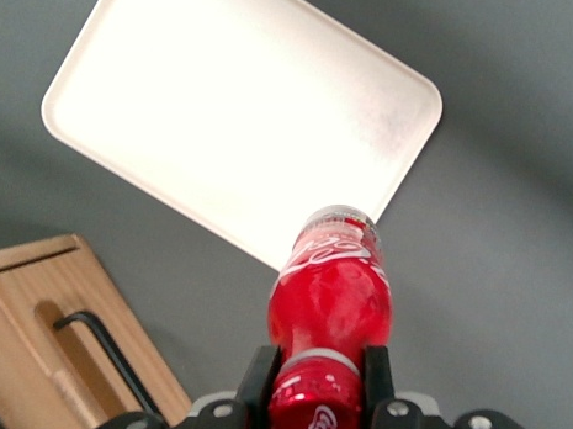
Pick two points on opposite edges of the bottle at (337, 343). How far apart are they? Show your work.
True size ~ 3.8 cm
Opposite edges: (272, 342), (383, 344)
Apparent size = sqrt((383 - 272)**2 + (344 - 342)**2) = 111 px
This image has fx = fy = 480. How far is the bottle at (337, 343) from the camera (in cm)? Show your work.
Depth = focal length * true size / apparent size = 480 * 3.8 / 111 = 16.4 cm
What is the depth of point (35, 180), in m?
0.527
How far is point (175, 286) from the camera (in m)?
0.544
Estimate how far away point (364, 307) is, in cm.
16.6
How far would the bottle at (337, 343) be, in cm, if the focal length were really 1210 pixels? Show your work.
Depth = focal length * true size / apparent size = 1210 * 3.8 / 111 = 41.4 cm
